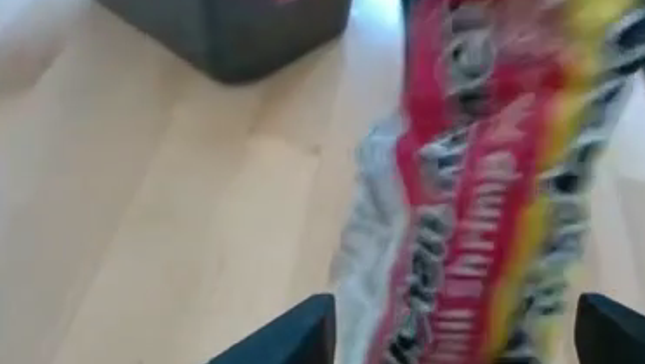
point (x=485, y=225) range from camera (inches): 3.4
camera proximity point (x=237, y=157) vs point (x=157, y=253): point (x=157, y=253)
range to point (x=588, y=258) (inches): 12.1
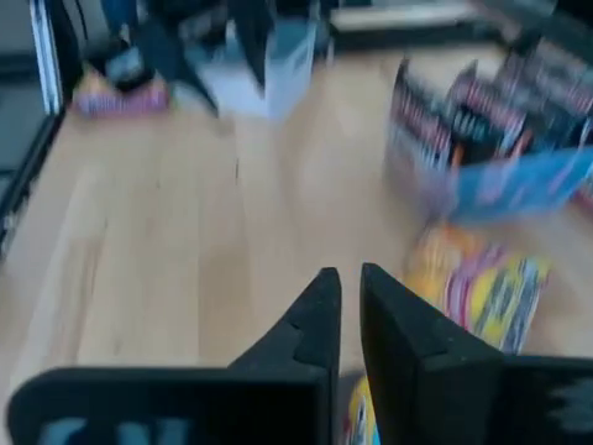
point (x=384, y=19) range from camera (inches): 29.1
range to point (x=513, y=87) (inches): 14.5
